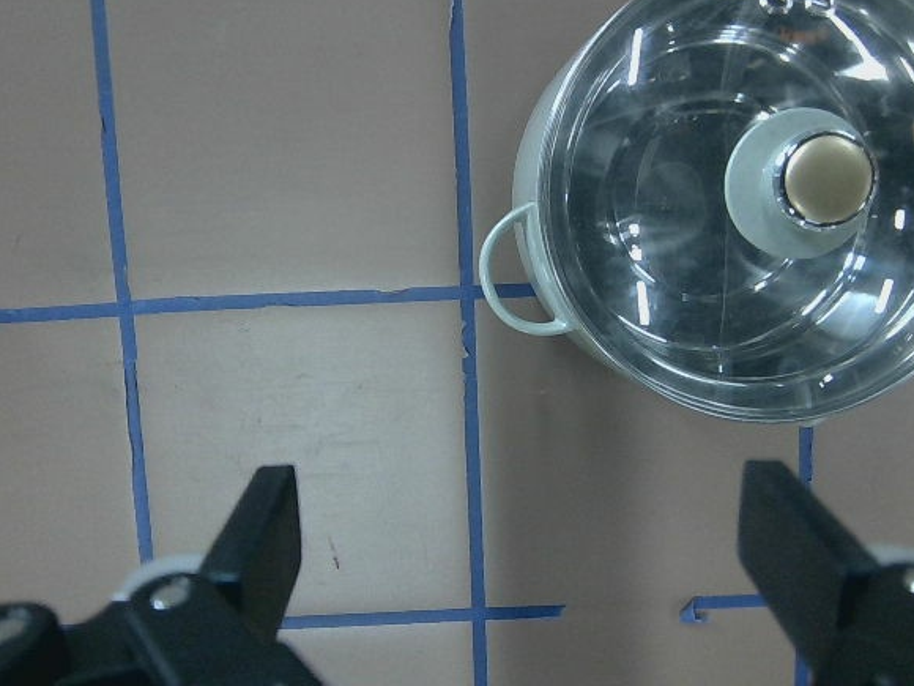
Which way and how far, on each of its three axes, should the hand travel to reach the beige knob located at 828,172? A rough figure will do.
right by 14 centimetres; up by 6 centimetres; forward by 18 centimetres
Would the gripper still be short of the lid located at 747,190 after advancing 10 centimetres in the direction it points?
yes
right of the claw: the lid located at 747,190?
yes
